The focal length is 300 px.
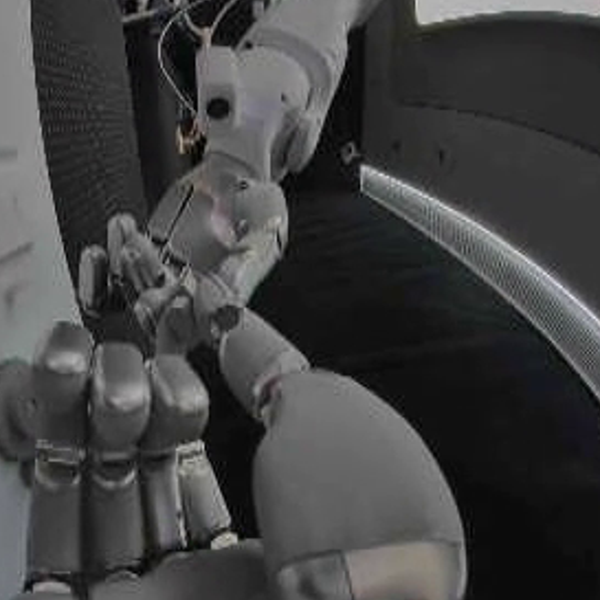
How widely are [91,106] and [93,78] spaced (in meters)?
0.045

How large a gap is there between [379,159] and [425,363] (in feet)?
7.844

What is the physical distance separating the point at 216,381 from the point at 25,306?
3.025 feet

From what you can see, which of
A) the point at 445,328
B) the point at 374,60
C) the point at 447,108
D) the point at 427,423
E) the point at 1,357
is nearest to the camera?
the point at 1,357

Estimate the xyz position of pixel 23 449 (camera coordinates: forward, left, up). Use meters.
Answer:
(0.129, 0.184, -0.073)

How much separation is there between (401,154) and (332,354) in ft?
7.309

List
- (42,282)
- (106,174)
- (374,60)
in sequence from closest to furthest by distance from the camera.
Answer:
(42,282)
(106,174)
(374,60)

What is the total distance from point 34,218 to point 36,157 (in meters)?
0.050

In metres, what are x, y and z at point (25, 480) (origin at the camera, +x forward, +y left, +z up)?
(0.133, 0.196, -0.097)

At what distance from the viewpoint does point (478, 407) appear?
3.556 ft

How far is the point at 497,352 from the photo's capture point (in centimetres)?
137.2

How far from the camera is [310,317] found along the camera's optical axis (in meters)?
1.474

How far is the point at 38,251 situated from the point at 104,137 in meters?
0.261

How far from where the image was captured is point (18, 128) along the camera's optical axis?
0.164 meters

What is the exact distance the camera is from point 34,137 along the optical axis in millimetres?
187

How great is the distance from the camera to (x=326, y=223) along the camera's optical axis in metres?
2.568

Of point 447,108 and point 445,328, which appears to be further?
point 447,108

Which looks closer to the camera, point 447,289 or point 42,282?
point 42,282

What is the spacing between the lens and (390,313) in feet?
5.104

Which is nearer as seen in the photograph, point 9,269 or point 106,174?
point 9,269

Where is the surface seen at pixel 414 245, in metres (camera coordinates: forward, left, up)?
(2.378, -0.929, 0.375)

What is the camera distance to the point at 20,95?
163mm

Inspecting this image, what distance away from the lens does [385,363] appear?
1.248 m
